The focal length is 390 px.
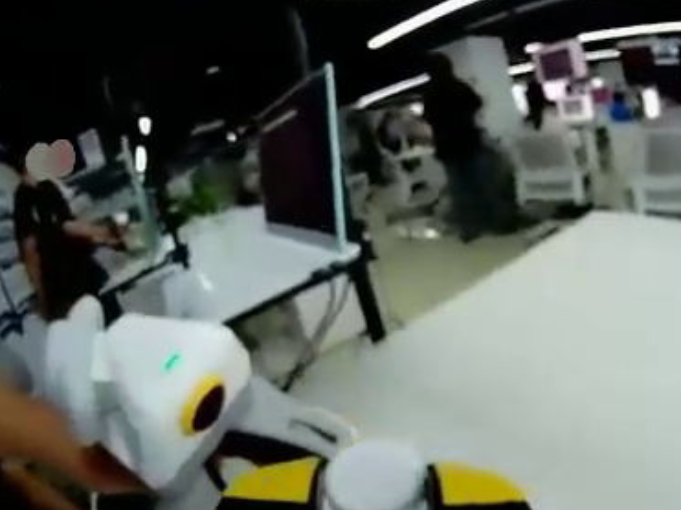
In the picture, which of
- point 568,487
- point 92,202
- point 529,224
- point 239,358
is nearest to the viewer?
point 239,358

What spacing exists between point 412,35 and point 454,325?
549.1 cm

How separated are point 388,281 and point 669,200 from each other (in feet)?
6.619

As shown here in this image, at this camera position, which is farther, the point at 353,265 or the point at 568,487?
the point at 353,265

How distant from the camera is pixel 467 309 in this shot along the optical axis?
22.85 inches

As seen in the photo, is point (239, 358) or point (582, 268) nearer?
point (239, 358)

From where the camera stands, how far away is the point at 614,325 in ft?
1.337

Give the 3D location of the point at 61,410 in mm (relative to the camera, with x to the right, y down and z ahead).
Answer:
(-109, 56, 113)

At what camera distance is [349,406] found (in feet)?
1.422

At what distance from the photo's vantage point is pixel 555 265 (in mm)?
632

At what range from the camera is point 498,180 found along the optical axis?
9.506 feet

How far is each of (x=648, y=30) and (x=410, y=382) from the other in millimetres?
5524

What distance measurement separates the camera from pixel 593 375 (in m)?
0.343

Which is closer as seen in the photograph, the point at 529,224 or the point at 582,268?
the point at 582,268

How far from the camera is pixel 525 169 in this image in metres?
2.568

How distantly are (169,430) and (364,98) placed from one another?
570.4 cm

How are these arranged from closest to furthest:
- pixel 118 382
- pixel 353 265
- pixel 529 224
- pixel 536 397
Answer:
pixel 118 382, pixel 536 397, pixel 353 265, pixel 529 224

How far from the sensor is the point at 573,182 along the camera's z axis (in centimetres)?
231.1

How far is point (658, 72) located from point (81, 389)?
3424 mm

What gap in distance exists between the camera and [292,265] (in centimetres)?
53.5

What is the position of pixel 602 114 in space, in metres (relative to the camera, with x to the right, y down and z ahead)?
(2.620, -1.517, 3.127)

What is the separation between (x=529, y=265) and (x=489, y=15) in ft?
17.073

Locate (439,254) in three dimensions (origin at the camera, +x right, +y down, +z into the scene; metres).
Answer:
(0.806, -0.014, 3.105)
